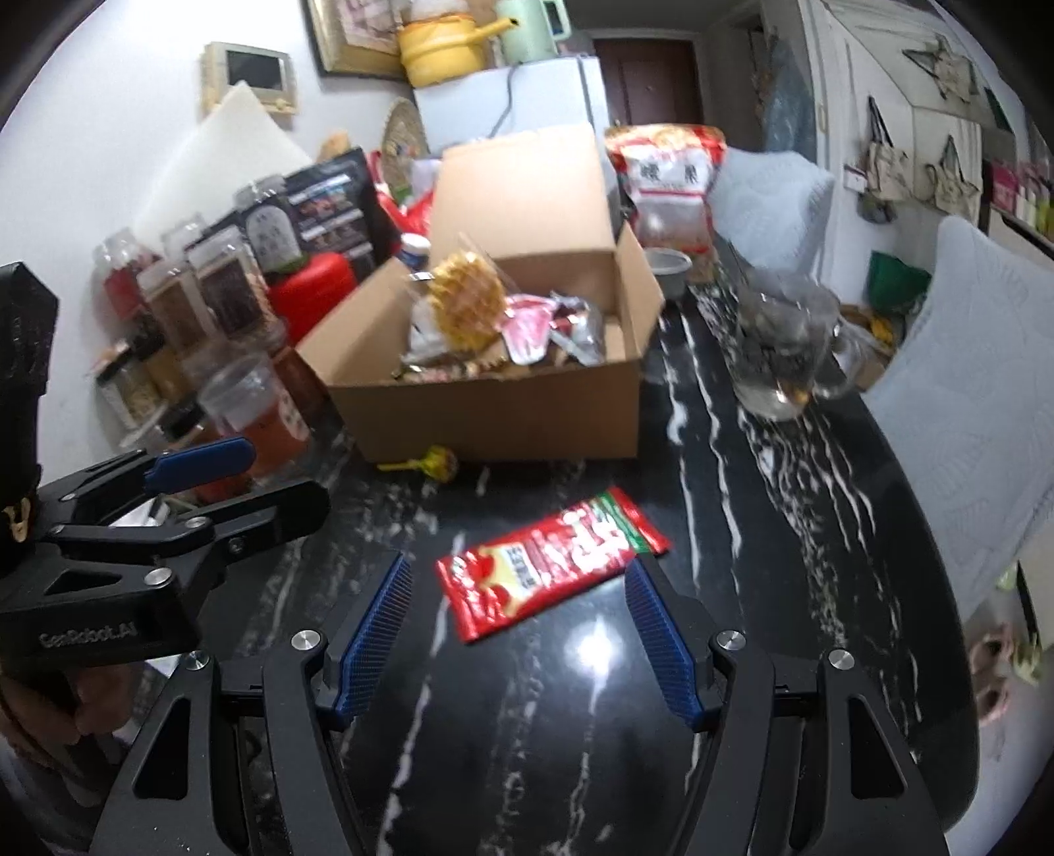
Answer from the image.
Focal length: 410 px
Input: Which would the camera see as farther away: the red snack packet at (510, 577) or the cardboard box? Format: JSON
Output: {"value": "cardboard box"}
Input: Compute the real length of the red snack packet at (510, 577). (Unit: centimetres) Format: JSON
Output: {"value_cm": 13.4}
